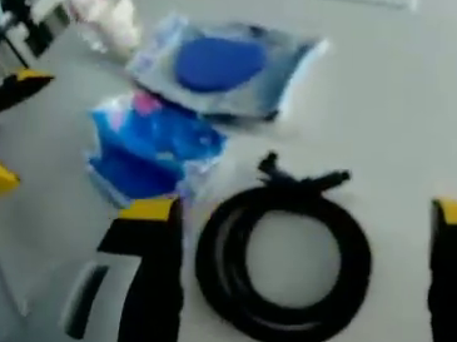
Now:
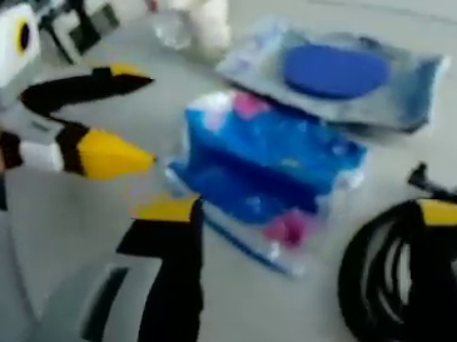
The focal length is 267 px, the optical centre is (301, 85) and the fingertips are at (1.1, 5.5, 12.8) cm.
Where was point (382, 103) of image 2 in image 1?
[250, 93]
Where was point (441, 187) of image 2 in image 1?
[289, 175]
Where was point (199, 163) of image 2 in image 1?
[107, 158]
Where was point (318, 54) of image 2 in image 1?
[206, 48]
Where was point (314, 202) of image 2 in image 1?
[176, 187]
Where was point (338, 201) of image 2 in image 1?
[194, 186]
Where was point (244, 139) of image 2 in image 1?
[138, 135]
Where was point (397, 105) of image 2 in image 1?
[260, 95]
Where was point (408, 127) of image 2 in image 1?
[267, 115]
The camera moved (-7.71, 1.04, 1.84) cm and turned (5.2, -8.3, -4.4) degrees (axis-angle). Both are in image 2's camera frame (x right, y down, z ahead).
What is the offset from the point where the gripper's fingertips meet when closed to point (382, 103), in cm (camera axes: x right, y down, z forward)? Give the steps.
Same point in image 1: (250, 93)
Lens distortion: small
Without the rotation = (250, 93) rotated by (-5.2, 8.3, 4.4) degrees = (288, 115)
Disparity in x = 288 − 382 = -94 px
Pixels from centre = 288 − 301 = -13 px
Depth = (focal length × move right − pixels from centre × move ahead) / disparity = (267 × (-7.71) − (-13) × 1.84) / (-94) = (-2058.57 − (-23.92)) / (-94) = -2034.65 / (-94) = 21.6 cm
Right of the camera ≈ 6.8 cm
Down from the camera ≈ 1.5 cm
Offset = (right, down, depth) − fingertips = (6.8, 1.5, 21.6) − (1.1, 5.5, 12.8) = (5.7, -4.0, 8.8) cm
Would the fingertips close on that exact spot? no
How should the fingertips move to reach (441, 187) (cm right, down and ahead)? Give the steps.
Same point in image 1: (289, 175)
Lens distortion: too large to triangulate
Depth ≈ 14.2 cm
Right of the camera ≈ 8.7 cm
Down from the camera ≈ 6.4 cm
Offset = (right, down, depth) − fingertips = (8.7, 6.4, 14.2) − (1.1, 5.5, 12.8) = (7.6, 0.9, 1.4) cm
Would the fingertips close on that exact spot? no
